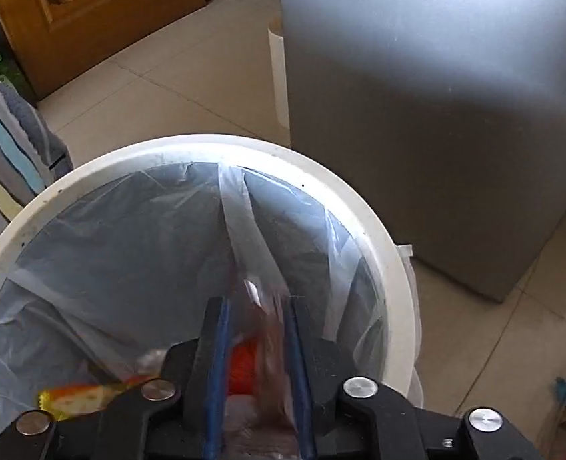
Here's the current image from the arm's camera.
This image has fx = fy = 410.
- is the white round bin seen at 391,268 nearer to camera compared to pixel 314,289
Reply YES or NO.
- YES
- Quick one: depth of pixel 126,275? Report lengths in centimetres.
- approximately 28.7 centimetres
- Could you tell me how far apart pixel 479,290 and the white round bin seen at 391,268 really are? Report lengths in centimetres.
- approximately 54.2 centimetres
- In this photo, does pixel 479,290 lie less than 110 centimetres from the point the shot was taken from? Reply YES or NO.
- YES
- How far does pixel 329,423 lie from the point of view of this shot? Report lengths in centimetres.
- approximately 7.4 centimetres
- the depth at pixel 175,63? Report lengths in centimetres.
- approximately 119.0 centimetres
